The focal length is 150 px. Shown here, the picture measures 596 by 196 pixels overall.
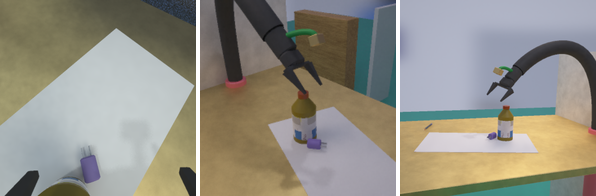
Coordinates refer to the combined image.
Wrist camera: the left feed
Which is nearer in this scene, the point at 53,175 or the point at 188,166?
the point at 53,175

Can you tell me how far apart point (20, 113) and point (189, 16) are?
54.5 centimetres

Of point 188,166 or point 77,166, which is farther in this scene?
point 188,166

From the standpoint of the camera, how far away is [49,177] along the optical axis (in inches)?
9.67

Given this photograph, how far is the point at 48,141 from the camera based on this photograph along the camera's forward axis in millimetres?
267

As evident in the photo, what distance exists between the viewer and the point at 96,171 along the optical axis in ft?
0.768

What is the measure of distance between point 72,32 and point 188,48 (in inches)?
12.18

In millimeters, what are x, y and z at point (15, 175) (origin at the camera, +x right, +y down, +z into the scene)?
(-124, 116, 242)

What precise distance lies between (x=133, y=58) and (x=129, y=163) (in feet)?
0.760

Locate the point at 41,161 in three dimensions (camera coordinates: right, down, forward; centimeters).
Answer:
(-8.9, 10.0, 25.4)

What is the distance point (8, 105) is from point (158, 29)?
40.7 cm

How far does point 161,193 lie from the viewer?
0.838 feet

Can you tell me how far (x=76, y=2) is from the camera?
0.410m

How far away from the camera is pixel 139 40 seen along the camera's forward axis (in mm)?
389

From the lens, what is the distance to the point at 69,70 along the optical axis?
12.79 inches

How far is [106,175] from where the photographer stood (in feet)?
0.838
